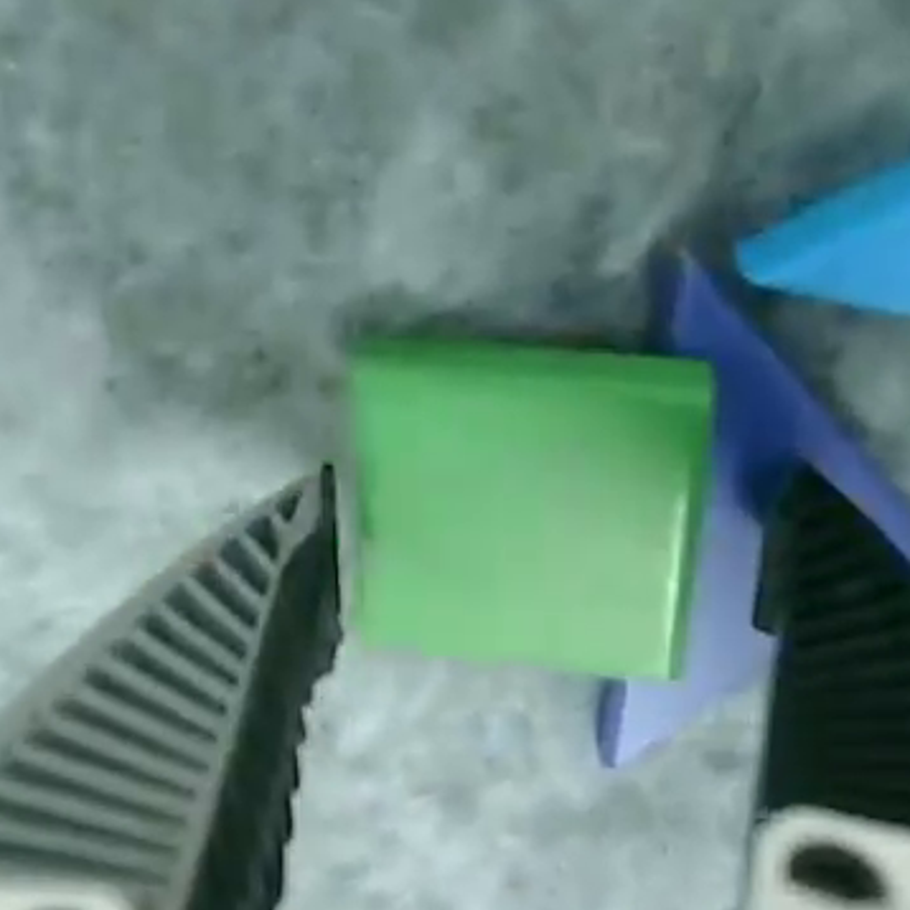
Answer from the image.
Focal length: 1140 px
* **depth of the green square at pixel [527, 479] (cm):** 12
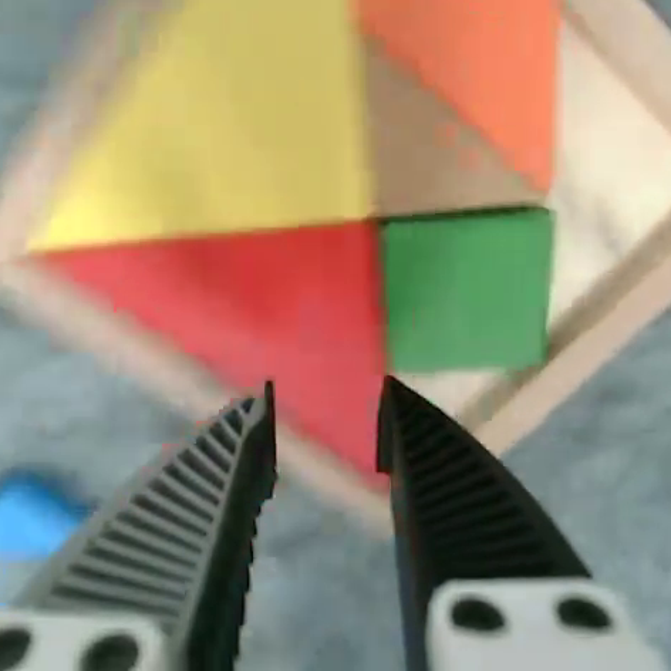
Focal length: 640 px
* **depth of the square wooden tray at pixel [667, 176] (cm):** 13
